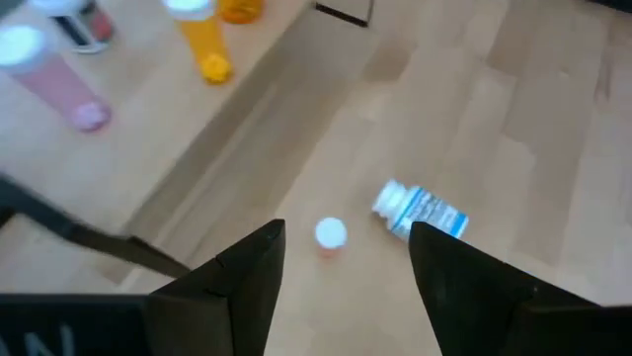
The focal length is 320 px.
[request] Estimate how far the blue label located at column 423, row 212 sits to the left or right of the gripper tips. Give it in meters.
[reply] Estimate: 0.089 m to the right.
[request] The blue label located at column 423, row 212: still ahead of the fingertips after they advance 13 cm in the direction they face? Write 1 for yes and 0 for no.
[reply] 1
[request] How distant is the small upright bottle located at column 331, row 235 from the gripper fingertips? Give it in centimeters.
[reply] Estimated at 16.4 cm.
